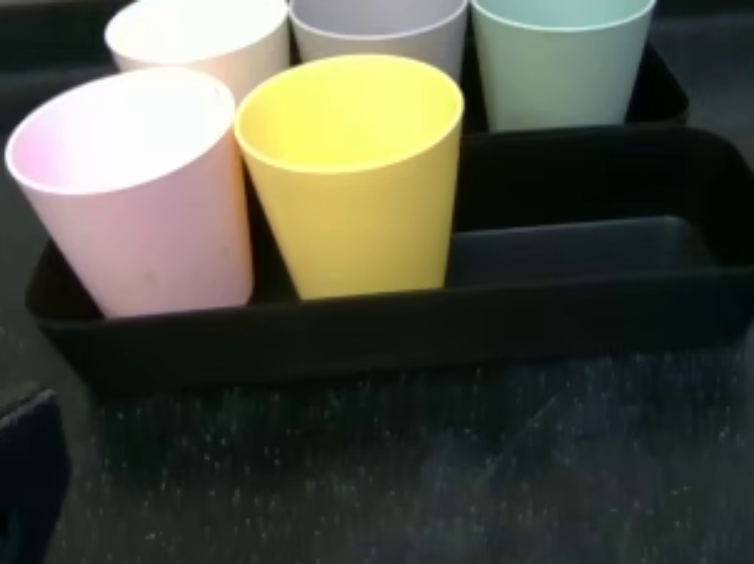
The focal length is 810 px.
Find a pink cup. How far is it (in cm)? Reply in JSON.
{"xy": [121, 158], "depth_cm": 29.9}
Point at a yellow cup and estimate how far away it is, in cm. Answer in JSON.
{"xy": [350, 123], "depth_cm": 30.3}
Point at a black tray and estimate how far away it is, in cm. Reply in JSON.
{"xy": [620, 233], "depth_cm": 33.6}
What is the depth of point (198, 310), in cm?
26.5
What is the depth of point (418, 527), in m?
0.24
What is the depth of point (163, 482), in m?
0.26
